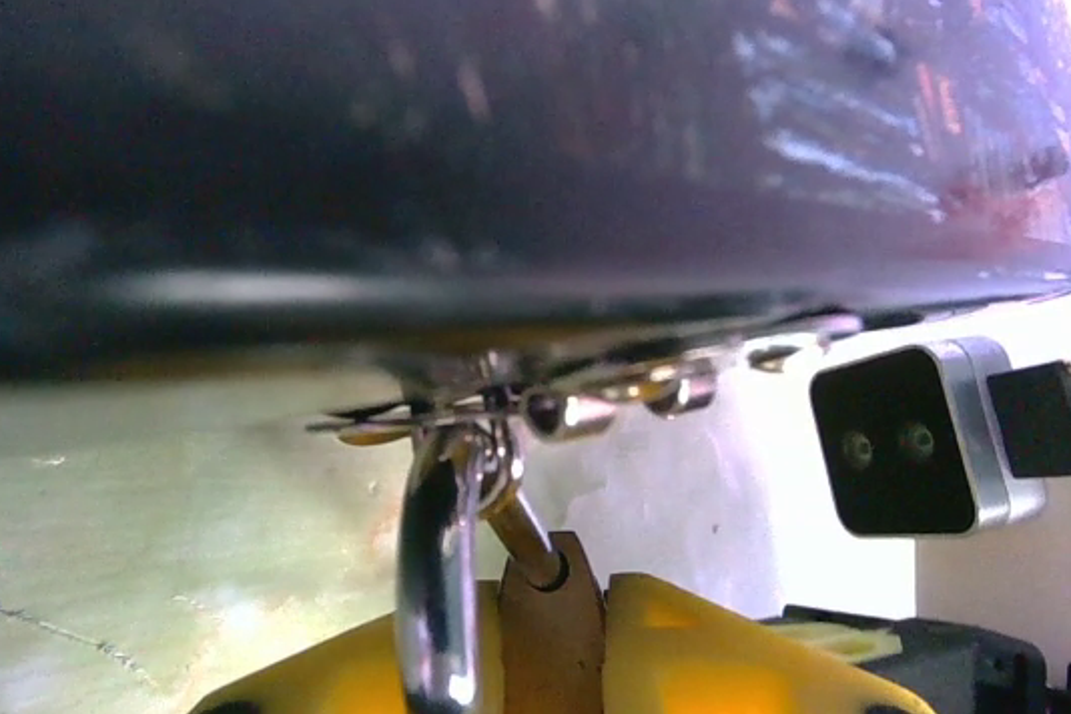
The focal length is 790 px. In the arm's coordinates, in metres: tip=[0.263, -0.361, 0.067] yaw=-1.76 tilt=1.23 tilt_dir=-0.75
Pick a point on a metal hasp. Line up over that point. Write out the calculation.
Metal hasp: pixel (430, 602)
Where the gripper would land: (272, 578)
Offset right in the picture: about -0.031 m, ignoring height (the point only appears right of the landing spot because of the viewpoint)
Offset up in the picture: about -0.006 m
Picture right, in the arm's axes = (cos(yaw), sin(yaw)) = (cos(-1.76), sin(-1.76)) = (-0.188, -0.982)
Picture up, in the arm's axes = (-sin(yaw), cos(yaw)) = (0.982, -0.188)
Move = offset right * picture right + offset up * picture up = -0.031 * (-0.188, -0.982) + (-0.006) * (0.982, -0.188) = (0.000, 0.032) m
New position = tip + move = (0.263, -0.361) + (0.000, 0.032) = (0.263, -0.329) m
Distance to move = sqrt(0.000^2 + 0.032^2) = 0.032 m
Already lined up (within 0.02 m)? 0.032 >= 0.02, so no
